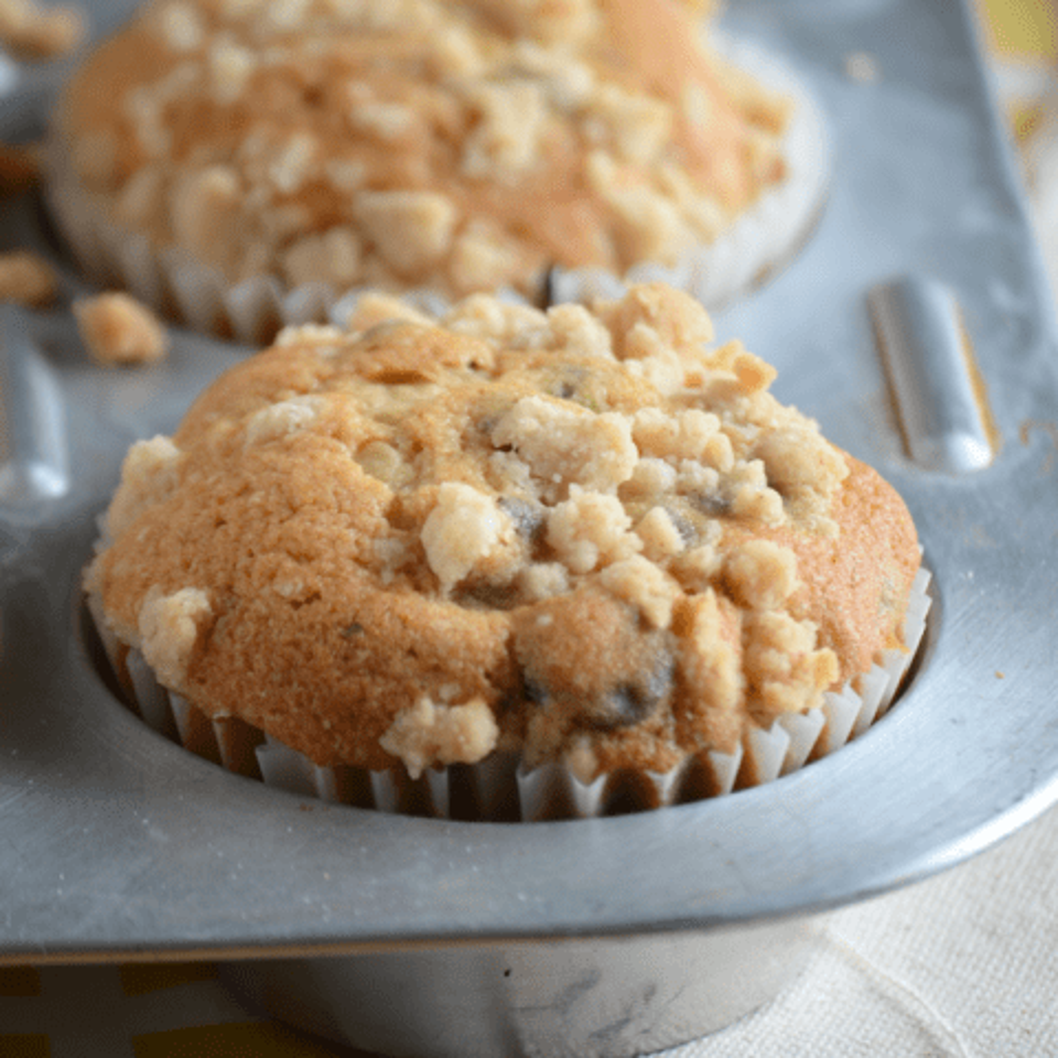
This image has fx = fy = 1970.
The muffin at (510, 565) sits 6.1 in from the camera.
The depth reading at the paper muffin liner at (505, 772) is 6.1 in.
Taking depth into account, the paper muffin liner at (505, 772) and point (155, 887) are 1.1 in apart.
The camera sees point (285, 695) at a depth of 6.1 in.
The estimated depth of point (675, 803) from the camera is 6.1 in.
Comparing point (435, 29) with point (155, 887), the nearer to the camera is point (155, 887).
